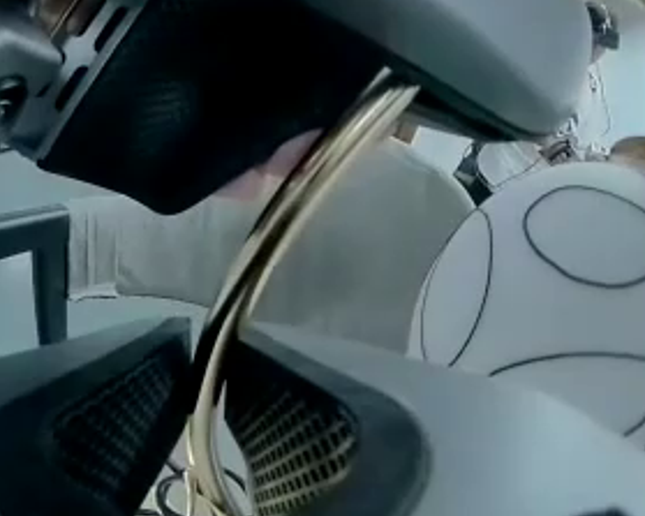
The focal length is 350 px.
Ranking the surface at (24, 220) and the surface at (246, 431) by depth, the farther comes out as the surface at (24, 220).
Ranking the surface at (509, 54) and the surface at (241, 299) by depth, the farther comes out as the surface at (241, 299).
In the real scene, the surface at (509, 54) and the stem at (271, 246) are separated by 2 in, point to point.
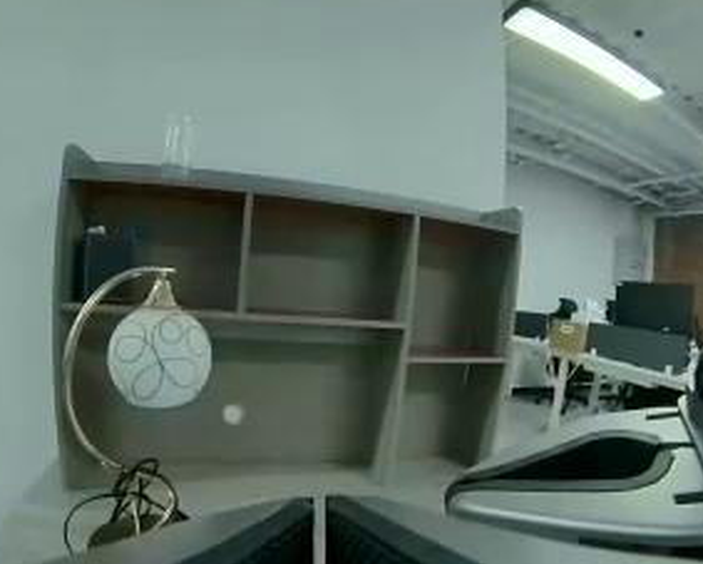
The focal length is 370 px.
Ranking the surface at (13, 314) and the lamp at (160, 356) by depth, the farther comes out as the surface at (13, 314).
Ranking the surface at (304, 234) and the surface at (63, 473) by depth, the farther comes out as the surface at (304, 234).
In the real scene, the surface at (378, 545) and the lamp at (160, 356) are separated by 15 in, point to point.
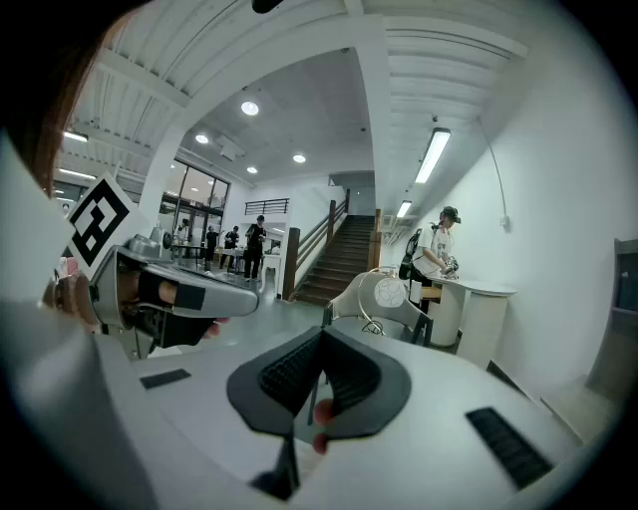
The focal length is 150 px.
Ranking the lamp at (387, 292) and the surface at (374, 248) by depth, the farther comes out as the surface at (374, 248).
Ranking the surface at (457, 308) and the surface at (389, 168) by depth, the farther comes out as the surface at (389, 168).
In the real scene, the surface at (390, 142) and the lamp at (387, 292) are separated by 88 in, point to point.
